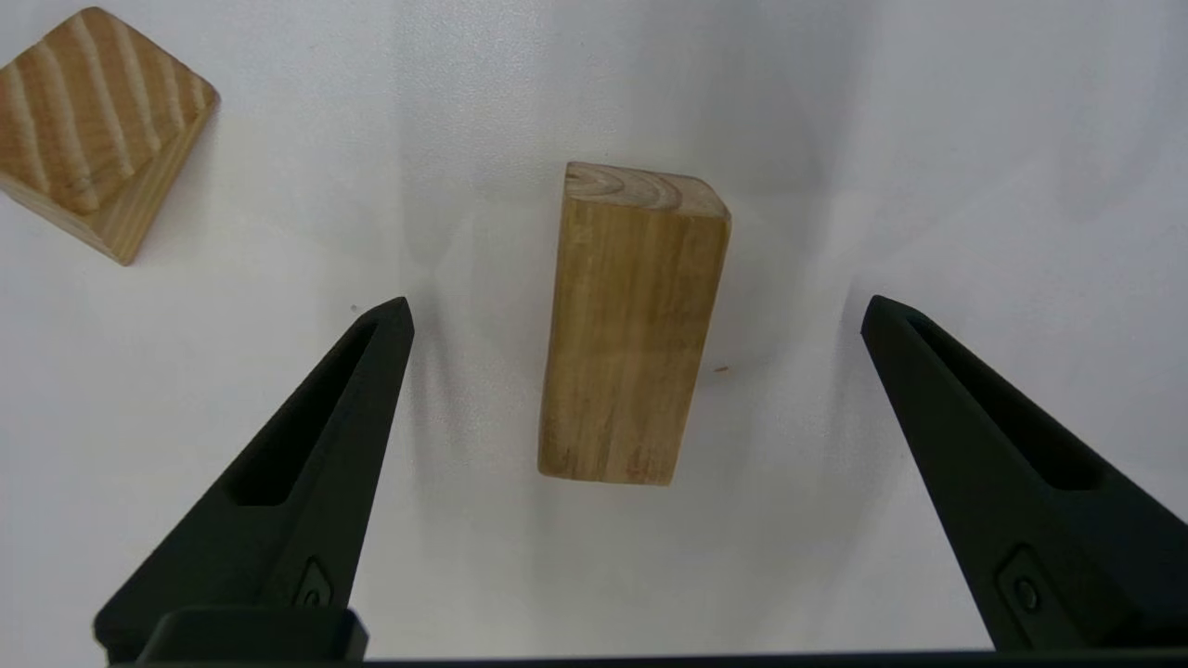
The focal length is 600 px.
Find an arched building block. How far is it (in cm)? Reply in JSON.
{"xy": [632, 326], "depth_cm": 11.0}
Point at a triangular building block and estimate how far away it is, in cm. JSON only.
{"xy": [94, 130], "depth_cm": 10.9}
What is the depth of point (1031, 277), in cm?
13.9
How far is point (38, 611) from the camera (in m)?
0.19
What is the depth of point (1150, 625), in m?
0.06
